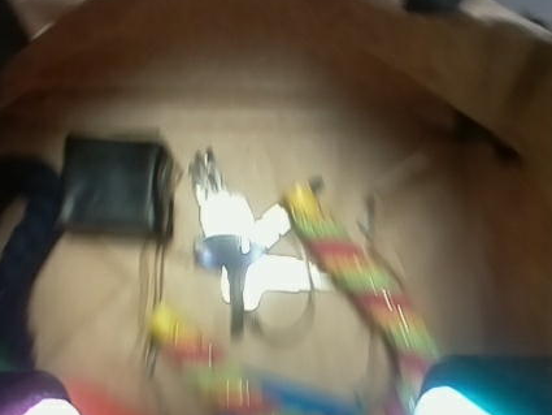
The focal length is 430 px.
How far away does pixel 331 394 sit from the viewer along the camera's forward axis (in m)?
0.196

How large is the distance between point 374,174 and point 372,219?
2.3 centimetres

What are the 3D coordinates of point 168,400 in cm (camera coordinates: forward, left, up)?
(18.5, 4.9, -8.8)

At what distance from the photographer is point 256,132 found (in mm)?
222

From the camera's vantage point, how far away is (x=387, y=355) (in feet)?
0.672

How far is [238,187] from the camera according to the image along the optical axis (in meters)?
0.215

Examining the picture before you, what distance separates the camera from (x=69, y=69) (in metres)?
0.205

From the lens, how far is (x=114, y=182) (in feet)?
0.615

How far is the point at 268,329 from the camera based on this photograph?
0.200 meters

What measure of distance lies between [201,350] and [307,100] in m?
0.135

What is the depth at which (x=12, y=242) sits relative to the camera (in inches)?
7.05

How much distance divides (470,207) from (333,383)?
0.371 ft

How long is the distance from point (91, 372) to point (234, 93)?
0.153 metres

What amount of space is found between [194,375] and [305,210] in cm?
9.5

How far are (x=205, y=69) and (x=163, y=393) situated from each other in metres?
0.159

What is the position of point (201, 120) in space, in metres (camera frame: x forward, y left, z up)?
(0.219, 0.037, 0.044)

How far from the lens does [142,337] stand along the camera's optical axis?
7.49 inches

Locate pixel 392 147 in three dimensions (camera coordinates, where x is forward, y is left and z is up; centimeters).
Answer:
(23.0, -6.0, 3.1)
